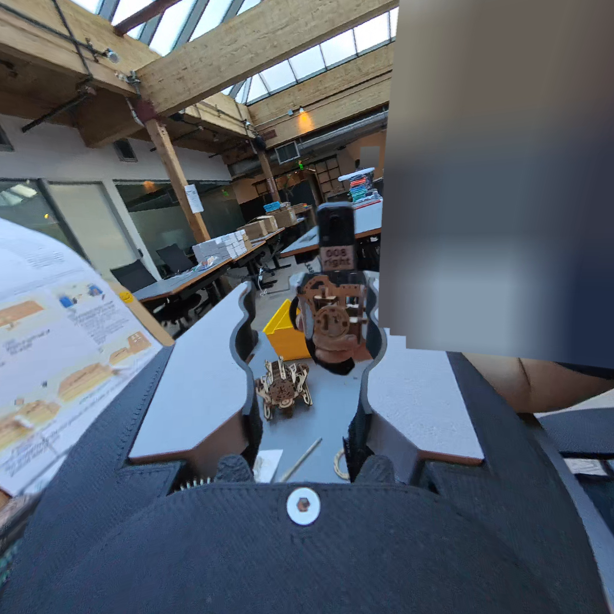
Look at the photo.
Question: How far away from the viewer does the spot at pixel (234, 312) sit, in cm? Digits only.
Answer: 10.9

Question: From this vantage point, how far off is the spot at pixel (101, 279), in cm? Digits only.
Answer: 53.3

Question: Please report the distance between the lens and the spot at pixel (189, 592). [cm] Digits only.
Answer: 4.1

Question: What distance is the spot at pixel (247, 75) from the camera at, in cm? Digits only.
Answer: 396.0

